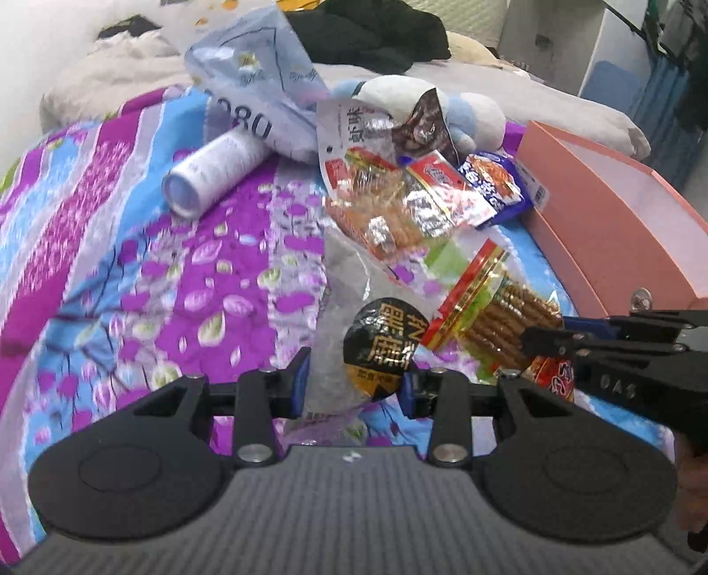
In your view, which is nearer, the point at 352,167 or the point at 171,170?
the point at 171,170

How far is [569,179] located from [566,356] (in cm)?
22.6

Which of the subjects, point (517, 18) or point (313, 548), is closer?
point (313, 548)

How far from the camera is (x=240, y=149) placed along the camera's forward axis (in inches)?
12.58

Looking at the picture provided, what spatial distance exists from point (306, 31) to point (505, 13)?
171.0 centimetres

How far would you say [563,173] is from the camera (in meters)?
0.294

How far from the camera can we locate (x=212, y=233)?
0.283 m

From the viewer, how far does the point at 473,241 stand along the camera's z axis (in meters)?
0.323

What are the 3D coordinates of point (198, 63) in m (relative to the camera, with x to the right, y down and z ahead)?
(-0.176, -0.242, 0.286)

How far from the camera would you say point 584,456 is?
48 millimetres

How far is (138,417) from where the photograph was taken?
6.1cm

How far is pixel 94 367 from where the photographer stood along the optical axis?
0.167m

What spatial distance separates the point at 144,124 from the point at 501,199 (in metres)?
0.493

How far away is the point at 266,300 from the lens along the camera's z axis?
0.763 ft

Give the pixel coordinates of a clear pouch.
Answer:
(350, 319)

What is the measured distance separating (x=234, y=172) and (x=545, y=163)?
348 millimetres

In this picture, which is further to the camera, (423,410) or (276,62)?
(276,62)

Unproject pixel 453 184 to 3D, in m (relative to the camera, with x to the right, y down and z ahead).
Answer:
(0.111, -0.104, 0.347)
